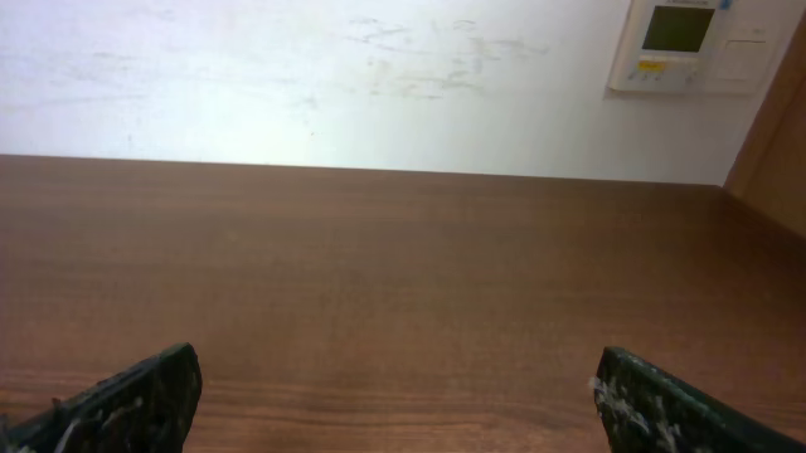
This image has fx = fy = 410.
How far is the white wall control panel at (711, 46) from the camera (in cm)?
53.2
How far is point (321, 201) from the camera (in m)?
0.521
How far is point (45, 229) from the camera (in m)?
0.432
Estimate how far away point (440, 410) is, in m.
0.275
